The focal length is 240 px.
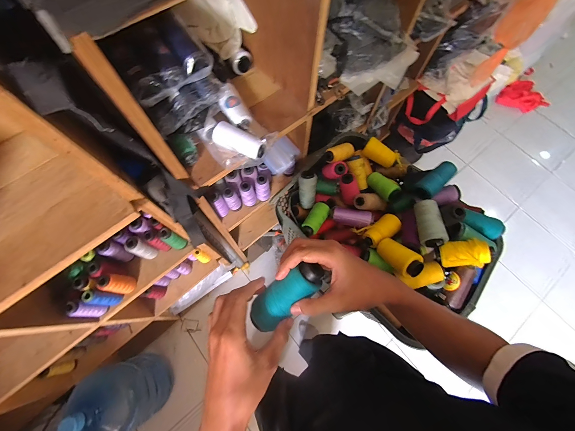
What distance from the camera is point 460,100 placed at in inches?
42.61

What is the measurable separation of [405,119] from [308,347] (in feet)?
3.937

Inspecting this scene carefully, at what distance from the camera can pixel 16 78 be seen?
0.836 feet

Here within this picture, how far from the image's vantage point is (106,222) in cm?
45.3

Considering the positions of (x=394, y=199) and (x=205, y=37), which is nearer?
(x=205, y=37)

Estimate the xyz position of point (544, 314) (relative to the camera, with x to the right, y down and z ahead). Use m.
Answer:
(1.448, 0.559, 1.371)

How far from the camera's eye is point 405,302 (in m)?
0.287

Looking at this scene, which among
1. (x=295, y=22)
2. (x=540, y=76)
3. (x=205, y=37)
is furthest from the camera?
(x=540, y=76)

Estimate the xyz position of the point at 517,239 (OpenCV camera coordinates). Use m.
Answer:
(1.381, 0.143, 1.464)

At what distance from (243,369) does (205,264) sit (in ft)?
2.792

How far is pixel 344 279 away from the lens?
0.276 metres

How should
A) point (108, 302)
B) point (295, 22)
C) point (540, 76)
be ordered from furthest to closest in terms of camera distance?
point (540, 76)
point (108, 302)
point (295, 22)

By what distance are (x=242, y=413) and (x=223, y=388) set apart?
2.9 cm

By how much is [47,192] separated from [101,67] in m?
0.334

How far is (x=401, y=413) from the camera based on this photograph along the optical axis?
1.097ft

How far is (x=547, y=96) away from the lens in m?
1.908

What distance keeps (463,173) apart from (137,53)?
1.899 metres

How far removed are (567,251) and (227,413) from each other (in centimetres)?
208.1

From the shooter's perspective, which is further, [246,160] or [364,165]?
[364,165]

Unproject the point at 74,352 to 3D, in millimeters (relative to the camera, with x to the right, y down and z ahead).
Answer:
(-778, 501, 892)

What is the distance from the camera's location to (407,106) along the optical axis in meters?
1.123

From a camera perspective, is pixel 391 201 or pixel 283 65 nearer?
pixel 283 65

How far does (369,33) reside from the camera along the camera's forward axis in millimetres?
595
